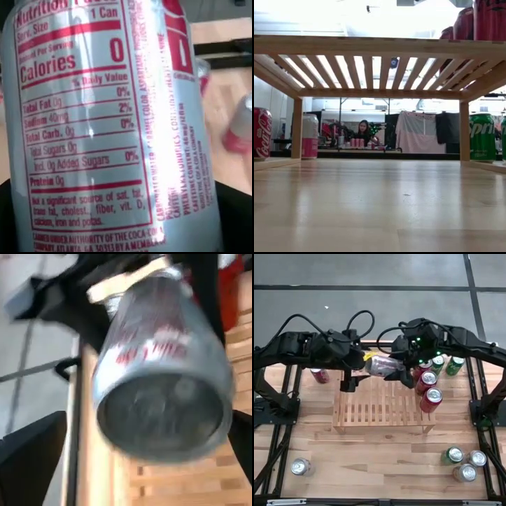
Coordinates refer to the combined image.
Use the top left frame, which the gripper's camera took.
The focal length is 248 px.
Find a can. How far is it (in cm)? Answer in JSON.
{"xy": [104, 137], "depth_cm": 6.4}
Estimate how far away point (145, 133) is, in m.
0.065
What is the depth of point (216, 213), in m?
0.073
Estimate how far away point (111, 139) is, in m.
0.064
